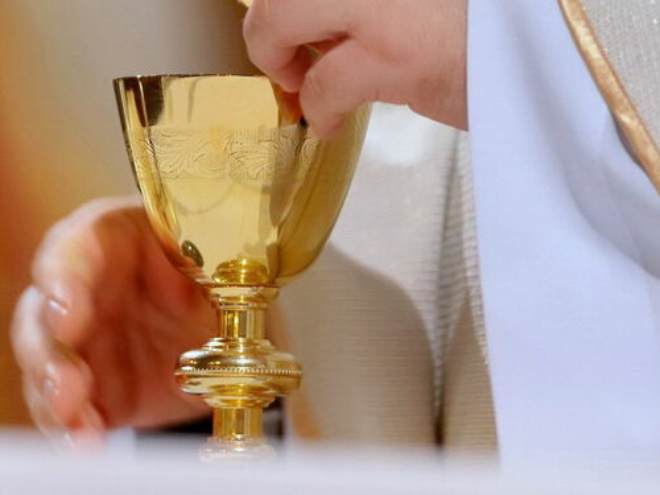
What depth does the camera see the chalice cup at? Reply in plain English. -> The depth is 97.6 cm.
